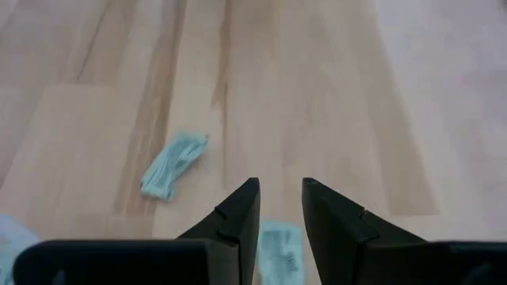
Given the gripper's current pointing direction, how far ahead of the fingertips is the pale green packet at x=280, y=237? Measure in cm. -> 5.0
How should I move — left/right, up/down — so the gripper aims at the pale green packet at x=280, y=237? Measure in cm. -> right by 0.8, then down by 6.8
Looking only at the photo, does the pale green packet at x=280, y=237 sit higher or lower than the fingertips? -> lower
